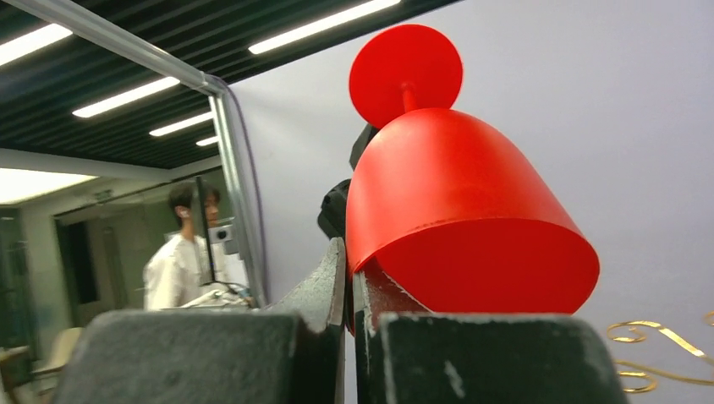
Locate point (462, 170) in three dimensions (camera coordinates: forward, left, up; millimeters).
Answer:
(113, -33, 10)

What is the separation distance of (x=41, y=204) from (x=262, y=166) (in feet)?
19.769

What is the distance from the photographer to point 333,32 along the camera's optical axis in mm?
3050

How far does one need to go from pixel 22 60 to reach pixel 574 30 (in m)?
3.486

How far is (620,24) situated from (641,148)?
232mm

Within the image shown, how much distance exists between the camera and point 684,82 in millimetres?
647

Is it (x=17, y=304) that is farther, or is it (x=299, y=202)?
(x=17, y=304)

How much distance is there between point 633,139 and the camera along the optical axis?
0.668 m

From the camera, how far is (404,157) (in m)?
0.127

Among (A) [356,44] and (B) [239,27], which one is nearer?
(A) [356,44]

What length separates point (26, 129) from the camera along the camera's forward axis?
12.015 ft

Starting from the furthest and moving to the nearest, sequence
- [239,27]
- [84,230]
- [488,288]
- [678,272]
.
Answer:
[84,230]
[239,27]
[678,272]
[488,288]

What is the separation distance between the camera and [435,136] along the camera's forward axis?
13.0 centimetres

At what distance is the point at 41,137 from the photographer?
3.893m

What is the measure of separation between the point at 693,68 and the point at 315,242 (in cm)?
78.4

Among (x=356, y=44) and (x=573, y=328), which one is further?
(x=356, y=44)

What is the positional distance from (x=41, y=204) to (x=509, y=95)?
21.370 ft

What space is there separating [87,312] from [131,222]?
1401 mm

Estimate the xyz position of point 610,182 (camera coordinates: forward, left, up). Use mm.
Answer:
(678, -471, 35)

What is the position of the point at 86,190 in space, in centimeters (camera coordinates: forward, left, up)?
(543.8, 407.7, 17.3)

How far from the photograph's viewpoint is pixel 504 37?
0.728 meters

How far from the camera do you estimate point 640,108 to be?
26.16 inches

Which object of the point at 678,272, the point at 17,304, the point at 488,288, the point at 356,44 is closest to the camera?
the point at 488,288
